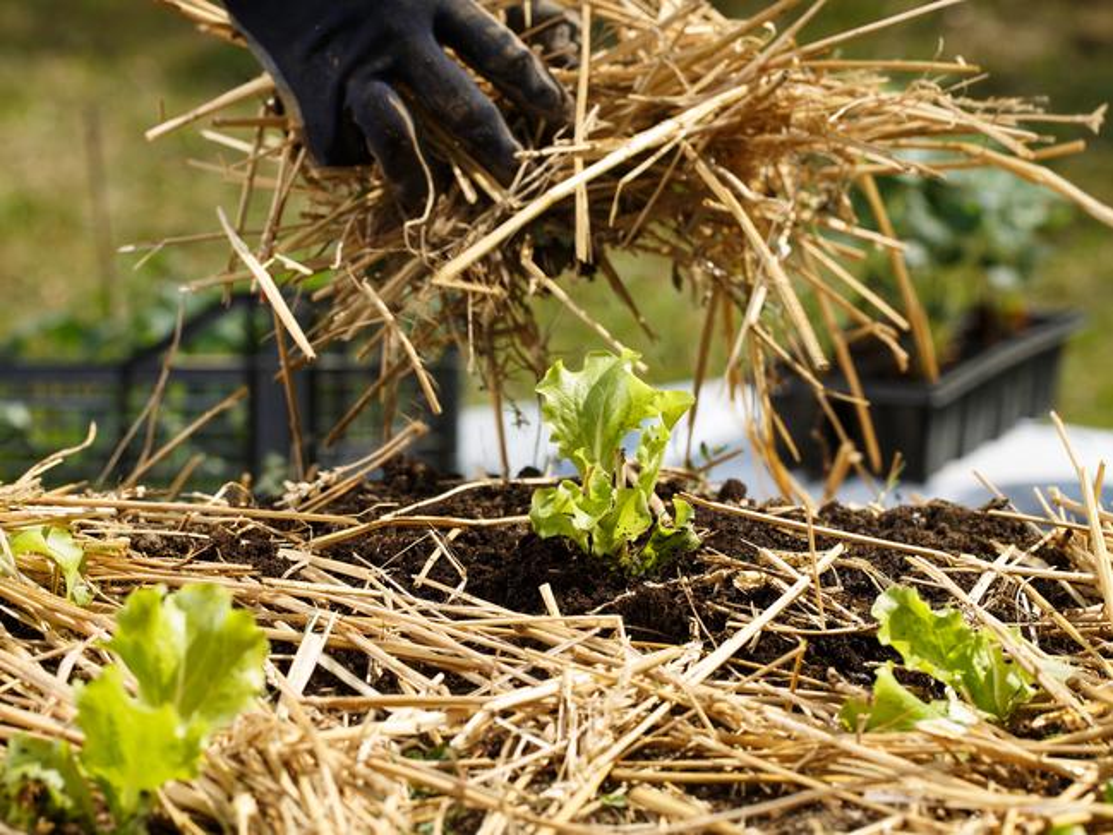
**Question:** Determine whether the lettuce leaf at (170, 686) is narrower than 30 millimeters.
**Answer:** nope

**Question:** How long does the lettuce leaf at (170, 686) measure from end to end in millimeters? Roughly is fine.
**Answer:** 86 millimeters

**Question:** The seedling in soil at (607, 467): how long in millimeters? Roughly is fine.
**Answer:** 100 millimeters

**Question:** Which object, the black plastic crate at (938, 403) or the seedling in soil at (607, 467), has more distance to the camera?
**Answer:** the black plastic crate

